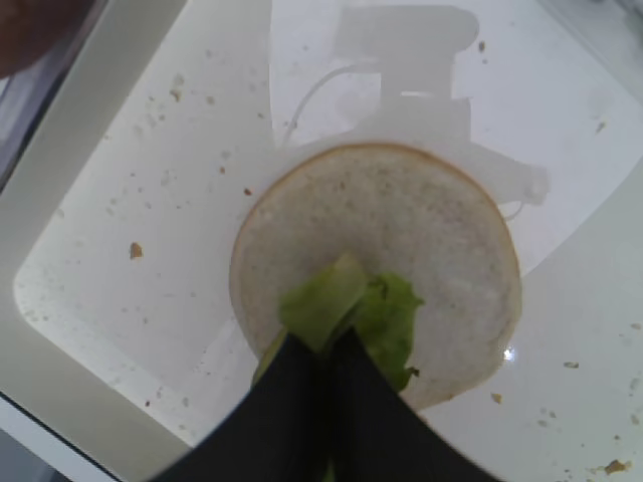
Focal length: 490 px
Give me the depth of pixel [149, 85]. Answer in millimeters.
I'd say 161 millimeters.

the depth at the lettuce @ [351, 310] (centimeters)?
It's roughly 10.9 centimeters from the lens.

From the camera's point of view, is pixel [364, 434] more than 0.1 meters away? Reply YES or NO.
NO

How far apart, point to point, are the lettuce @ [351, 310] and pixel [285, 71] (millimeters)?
Estimated: 82 millimeters.

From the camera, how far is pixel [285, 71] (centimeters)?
Close to 15.3 centimeters.

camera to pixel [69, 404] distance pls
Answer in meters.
Maybe 0.198 meters.

